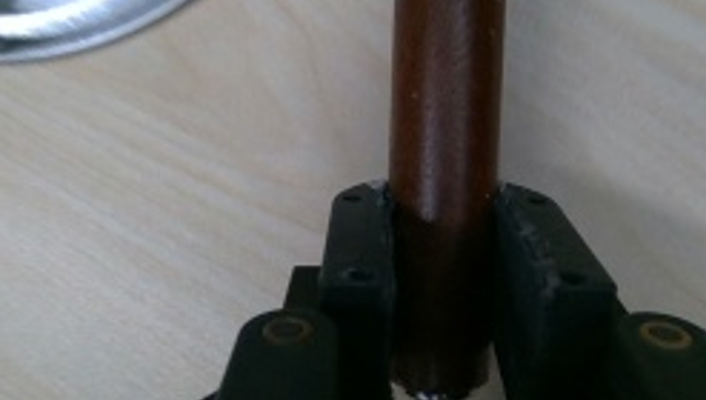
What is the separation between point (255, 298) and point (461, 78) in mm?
67

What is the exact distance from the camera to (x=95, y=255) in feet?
0.44

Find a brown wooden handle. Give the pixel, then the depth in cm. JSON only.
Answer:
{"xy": [450, 115], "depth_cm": 8.5}

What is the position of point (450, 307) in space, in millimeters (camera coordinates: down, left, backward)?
(15, -14, -88)

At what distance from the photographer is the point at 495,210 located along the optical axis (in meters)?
0.09

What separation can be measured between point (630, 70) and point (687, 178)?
24 mm

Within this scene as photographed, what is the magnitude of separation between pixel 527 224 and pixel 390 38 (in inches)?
2.31

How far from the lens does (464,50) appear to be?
8.4 centimetres

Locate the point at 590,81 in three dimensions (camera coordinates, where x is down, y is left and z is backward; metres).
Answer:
(-0.023, -0.047, -0.120)

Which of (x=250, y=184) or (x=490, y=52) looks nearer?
(x=490, y=52)

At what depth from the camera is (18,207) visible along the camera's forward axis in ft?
0.44

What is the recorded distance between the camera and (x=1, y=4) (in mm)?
135

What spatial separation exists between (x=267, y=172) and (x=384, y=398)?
6.4 cm

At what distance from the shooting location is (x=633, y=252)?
0.389 ft

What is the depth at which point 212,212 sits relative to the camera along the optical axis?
130 millimetres

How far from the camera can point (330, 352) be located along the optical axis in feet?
0.21

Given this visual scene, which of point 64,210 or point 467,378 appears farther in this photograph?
point 64,210

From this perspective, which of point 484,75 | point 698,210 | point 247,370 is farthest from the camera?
point 698,210
